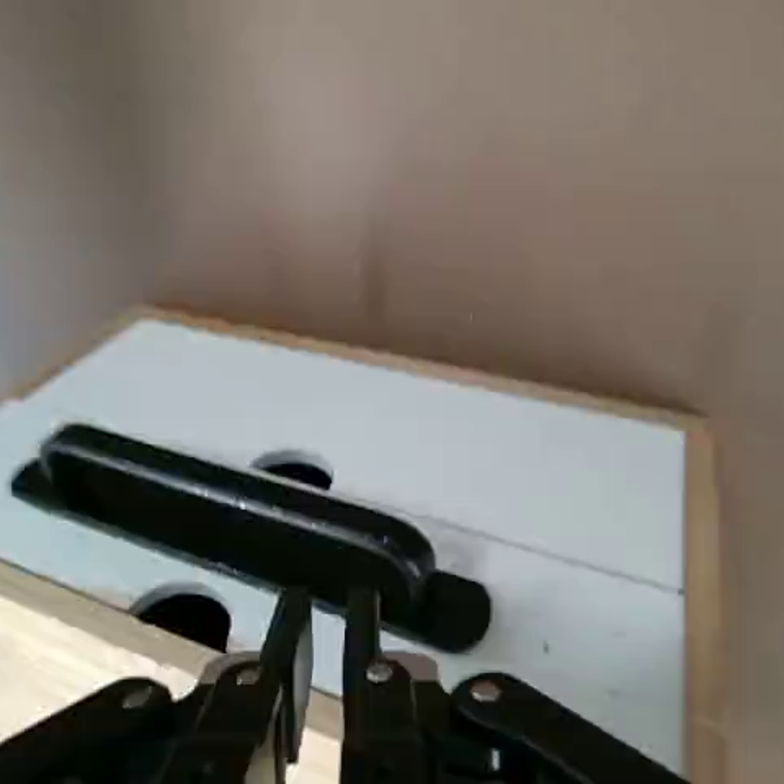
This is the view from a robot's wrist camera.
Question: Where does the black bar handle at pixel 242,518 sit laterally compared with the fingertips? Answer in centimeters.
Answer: Probably 3.4 cm left.

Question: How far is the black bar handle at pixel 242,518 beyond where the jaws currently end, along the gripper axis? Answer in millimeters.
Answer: Approx. 63 mm.

